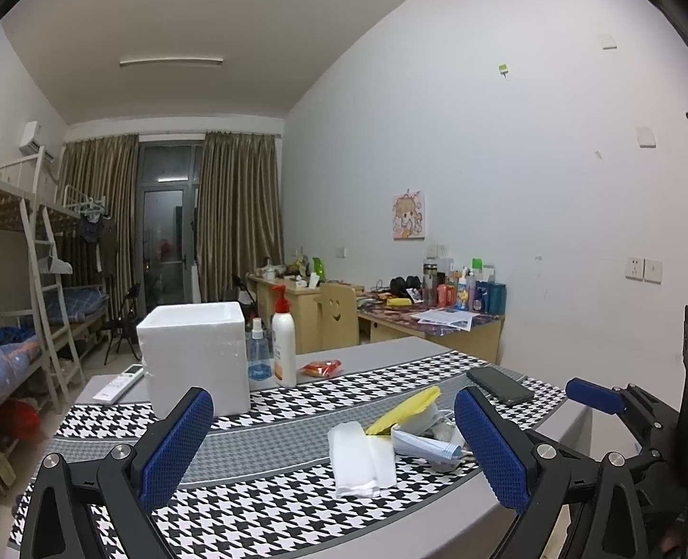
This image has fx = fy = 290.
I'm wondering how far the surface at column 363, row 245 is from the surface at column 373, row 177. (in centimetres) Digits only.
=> 54.9
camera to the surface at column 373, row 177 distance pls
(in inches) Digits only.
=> 85.7
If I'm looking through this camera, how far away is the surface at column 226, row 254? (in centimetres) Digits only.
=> 371.5
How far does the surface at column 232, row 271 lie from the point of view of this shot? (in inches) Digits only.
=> 148.0
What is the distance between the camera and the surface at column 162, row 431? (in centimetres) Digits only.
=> 7.0
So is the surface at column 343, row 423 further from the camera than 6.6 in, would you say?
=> yes
